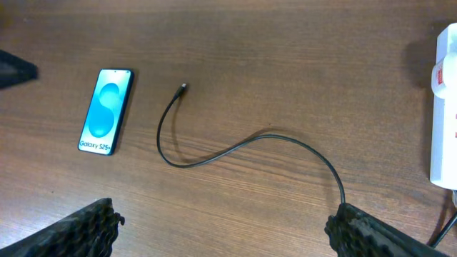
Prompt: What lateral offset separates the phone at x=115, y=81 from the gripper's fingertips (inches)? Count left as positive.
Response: +8.2

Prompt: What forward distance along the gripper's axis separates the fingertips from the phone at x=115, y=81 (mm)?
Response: 351

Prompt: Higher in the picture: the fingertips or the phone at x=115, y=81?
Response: the phone at x=115, y=81

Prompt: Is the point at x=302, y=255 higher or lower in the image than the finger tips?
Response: lower

